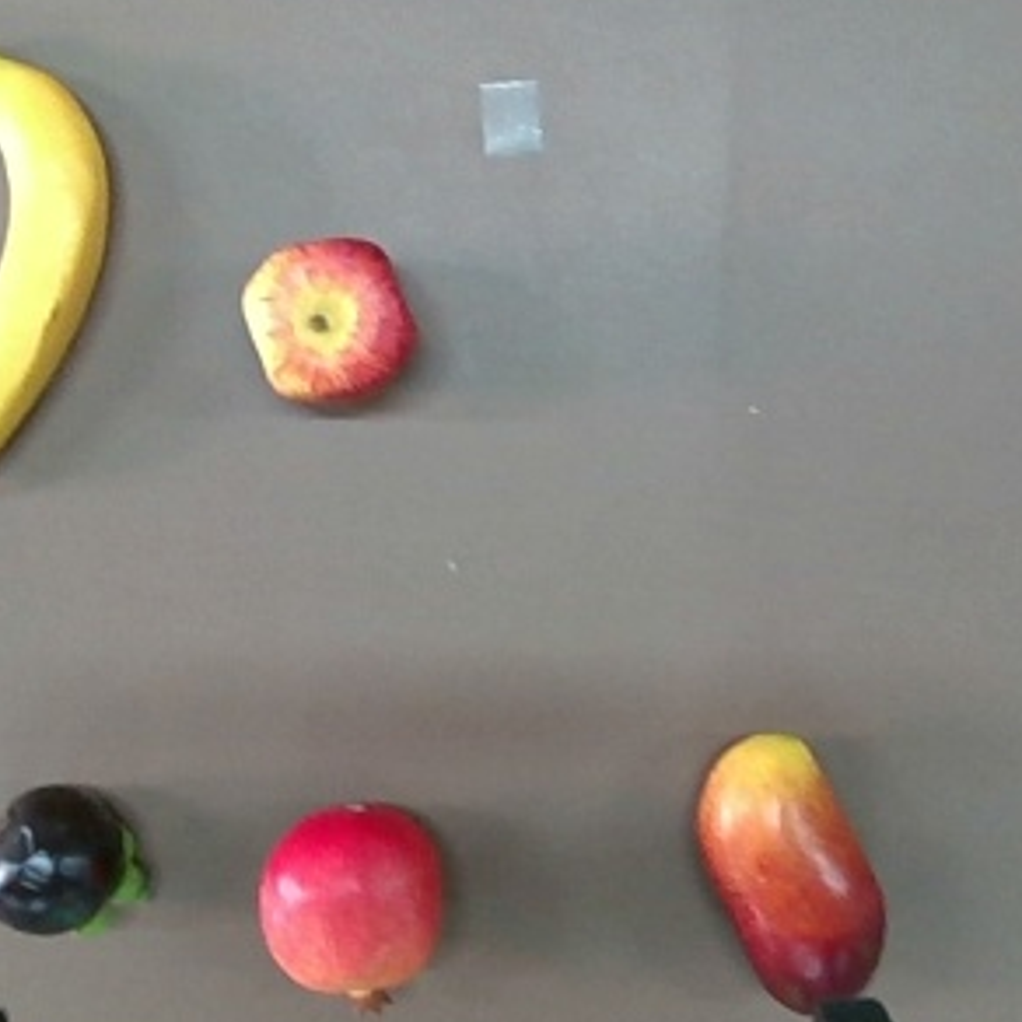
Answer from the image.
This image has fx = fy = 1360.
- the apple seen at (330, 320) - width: 6 cm.
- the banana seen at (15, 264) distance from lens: 55 cm.
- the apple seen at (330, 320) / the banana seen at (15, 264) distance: 14 cm.
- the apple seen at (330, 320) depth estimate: 52 cm.
